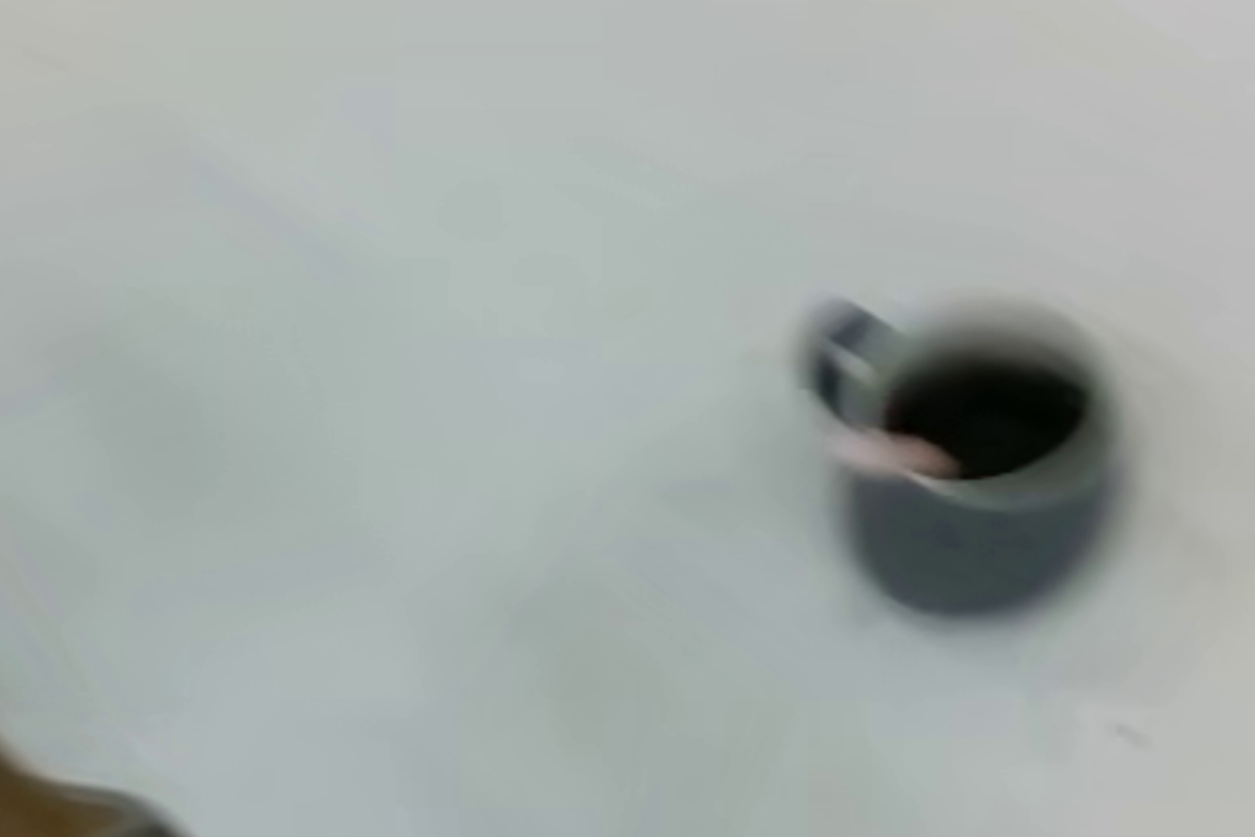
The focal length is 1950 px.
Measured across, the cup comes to 77 mm.
